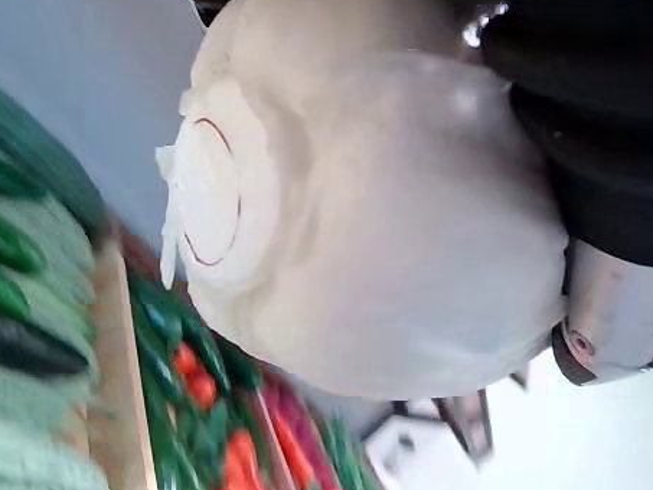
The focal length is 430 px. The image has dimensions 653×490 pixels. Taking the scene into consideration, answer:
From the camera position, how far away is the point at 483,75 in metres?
0.083

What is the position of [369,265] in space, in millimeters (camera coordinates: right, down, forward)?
(10, 5, 100)

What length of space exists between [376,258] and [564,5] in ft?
0.199

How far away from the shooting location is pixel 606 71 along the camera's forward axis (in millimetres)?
63

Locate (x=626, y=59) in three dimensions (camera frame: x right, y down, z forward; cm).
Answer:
(4.5, -2.8, 6.0)

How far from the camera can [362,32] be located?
9.5 centimetres

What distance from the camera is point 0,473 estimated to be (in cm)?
23.9

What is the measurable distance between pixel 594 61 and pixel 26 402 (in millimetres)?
340

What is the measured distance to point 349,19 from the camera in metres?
0.097

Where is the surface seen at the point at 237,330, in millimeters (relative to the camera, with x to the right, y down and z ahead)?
(-20, 19, 102)

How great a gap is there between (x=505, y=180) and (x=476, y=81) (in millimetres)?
23

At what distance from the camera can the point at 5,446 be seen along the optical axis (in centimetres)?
25.2

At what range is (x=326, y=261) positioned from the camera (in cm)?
10.2

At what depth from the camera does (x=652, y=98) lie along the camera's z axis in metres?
0.064

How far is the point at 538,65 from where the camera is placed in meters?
0.071

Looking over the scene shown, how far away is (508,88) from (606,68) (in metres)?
0.030

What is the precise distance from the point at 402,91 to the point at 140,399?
1.307 ft
